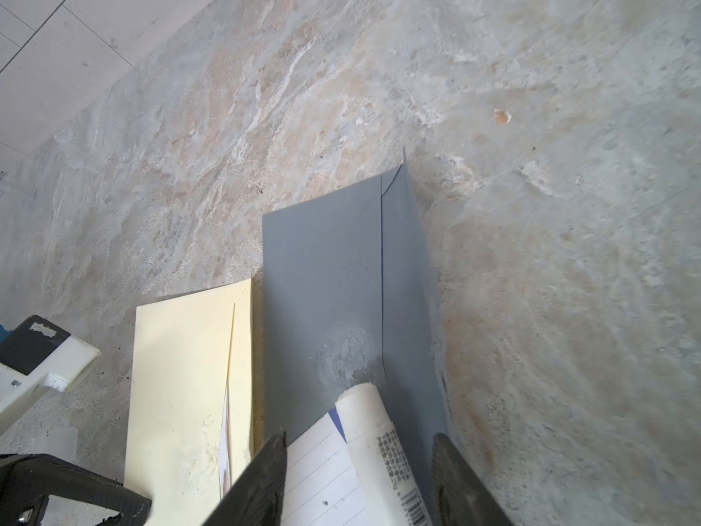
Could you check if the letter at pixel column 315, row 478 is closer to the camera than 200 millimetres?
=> yep
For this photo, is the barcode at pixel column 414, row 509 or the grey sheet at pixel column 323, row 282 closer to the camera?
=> the barcode
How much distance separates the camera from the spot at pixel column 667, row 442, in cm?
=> 10.8 centimetres, roughly.
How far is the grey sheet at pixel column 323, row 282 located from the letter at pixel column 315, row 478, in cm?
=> I'd say 10.5 centimetres.
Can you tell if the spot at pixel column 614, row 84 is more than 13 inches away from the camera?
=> nope
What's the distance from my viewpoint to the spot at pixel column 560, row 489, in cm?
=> About 11.7 centimetres from the camera.
